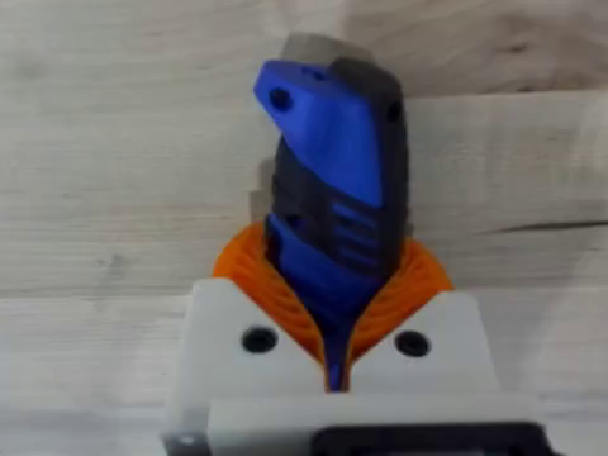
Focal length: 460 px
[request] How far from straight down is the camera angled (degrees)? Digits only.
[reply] 34
